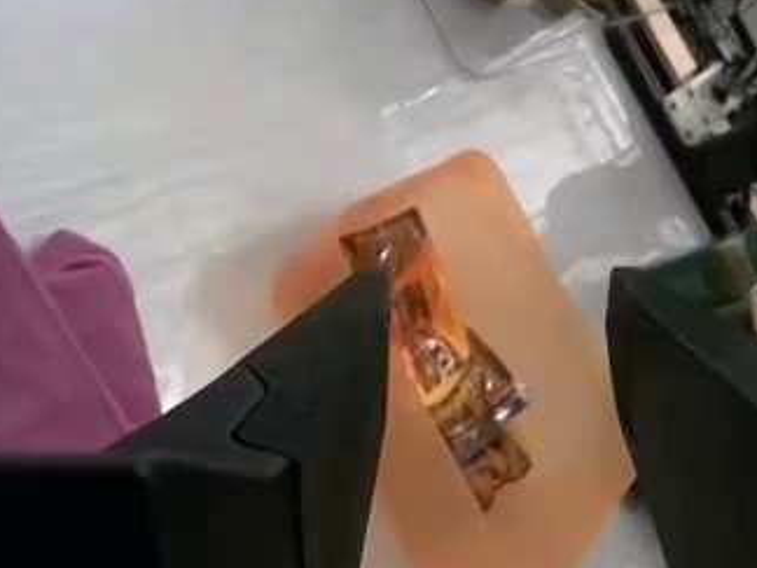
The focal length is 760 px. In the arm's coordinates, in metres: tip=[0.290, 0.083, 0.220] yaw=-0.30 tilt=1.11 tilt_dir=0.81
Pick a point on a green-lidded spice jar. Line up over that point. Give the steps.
Green-lidded spice jar: pixel (746, 262)
Going straight down, the gripper lands at: (18, 514)
Error right in the picture ≈ 0.382 m
Error up in the picture ≈ 0.187 m
Picture right, in the arm's axes = (cos(yaw), sin(yaw)) = (cos(-0.30), sin(-0.30)) = (0.955, -0.296)
Picture up, in the arm's axes = (-sin(yaw), cos(yaw)) = (0.296, 0.955)
Move = error right × picture right + error up × picture up = 0.382 × (0.955, -0.296) + 0.187 × (0.296, 0.955) = (0.420, 0.066) m
Goal = tip + move = (0.290, 0.083) + (0.420, 0.066) = (0.710, 0.149) m
Distance to move = √(0.420² + 0.066²) = 0.425 m
Already lined up (within 0.02 m)? 0.425 ≥ 0.02, so no
